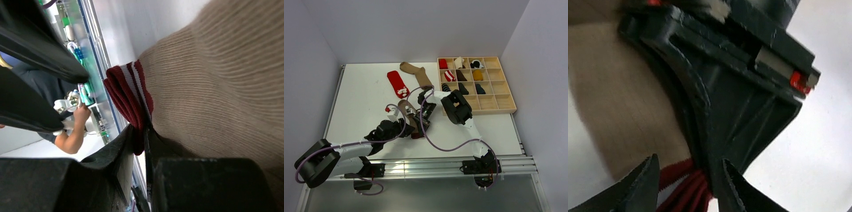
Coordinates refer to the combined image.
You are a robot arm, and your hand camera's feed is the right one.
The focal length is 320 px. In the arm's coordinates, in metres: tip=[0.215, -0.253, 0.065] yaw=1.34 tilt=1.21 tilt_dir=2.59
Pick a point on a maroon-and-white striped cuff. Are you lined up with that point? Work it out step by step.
Maroon-and-white striped cuff: at (681, 208)
Spot straight below the gripper: (631, 169)
Offset right in the picture: about 0.027 m
Offset up in the picture: about -0.022 m
Picture right, in the arm's axes = (cos(yaw), sin(yaw)) = (cos(1.34), sin(1.34)) = (0.229, 0.973)
Picture up, in the arm's axes = (-sin(yaw), cos(yaw)) = (-0.973, 0.229)
Move = offset right * picture right + offset up * picture up = 0.027 * (0.229, 0.973) + (-0.022) * (-0.973, 0.229) = (0.028, 0.021) m
Goal = tip + move = (0.215, -0.253) + (0.028, 0.021) = (0.243, -0.232) m
Distance to move = sqrt(0.028^2 + 0.021^2) = 0.035 m
Lined up (within 0.02 m)? 0.035 >= 0.02, so no
